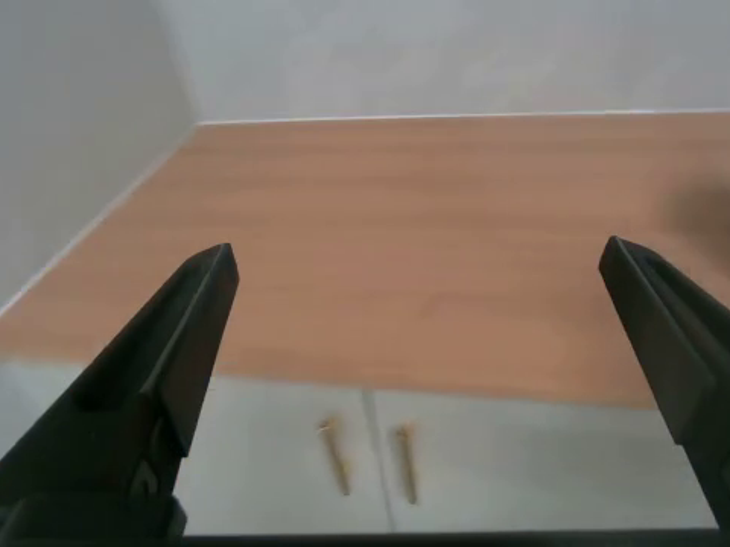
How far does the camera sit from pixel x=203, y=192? Looks like 0.715m.
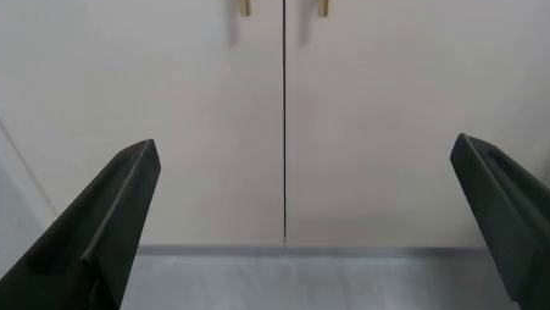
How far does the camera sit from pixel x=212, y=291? Looks like 0.766m.
